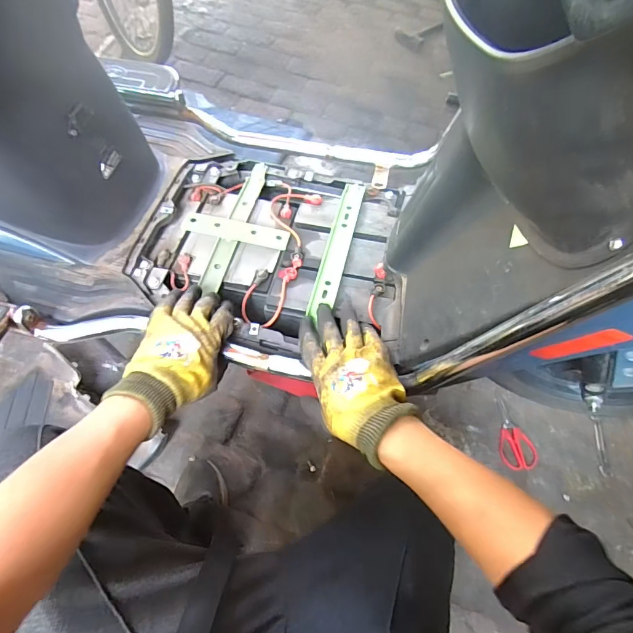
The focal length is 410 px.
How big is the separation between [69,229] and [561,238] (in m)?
0.569

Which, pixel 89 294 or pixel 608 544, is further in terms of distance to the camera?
pixel 608 544

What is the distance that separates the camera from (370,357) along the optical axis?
0.470 metres

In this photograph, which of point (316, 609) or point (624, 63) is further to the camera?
point (316, 609)

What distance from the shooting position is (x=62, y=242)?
0.552 meters

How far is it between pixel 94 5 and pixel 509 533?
6.792ft

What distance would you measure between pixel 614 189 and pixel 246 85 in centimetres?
151.6

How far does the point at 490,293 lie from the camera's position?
1.261 ft

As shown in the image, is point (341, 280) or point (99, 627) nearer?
point (99, 627)

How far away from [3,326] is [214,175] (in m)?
0.392

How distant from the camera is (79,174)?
0.533 meters

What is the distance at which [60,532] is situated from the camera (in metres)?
0.310

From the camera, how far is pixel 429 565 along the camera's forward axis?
0.542 meters

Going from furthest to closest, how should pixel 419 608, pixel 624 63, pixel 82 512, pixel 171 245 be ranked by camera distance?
pixel 171 245 → pixel 419 608 → pixel 82 512 → pixel 624 63

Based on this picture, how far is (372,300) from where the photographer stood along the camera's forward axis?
1.882 ft

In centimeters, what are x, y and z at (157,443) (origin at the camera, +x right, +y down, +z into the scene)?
(-31.2, 25.1, 80.5)

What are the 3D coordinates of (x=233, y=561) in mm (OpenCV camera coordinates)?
(-93, 276, 460)

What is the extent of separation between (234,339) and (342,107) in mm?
1213

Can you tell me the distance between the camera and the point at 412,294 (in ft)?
1.731

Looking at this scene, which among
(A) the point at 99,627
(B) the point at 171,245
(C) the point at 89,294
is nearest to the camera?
(A) the point at 99,627

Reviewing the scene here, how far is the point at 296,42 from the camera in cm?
163.3

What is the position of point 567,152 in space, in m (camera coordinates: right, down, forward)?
(0.143, -0.094, 0.236)

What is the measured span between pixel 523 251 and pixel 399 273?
0.729 ft
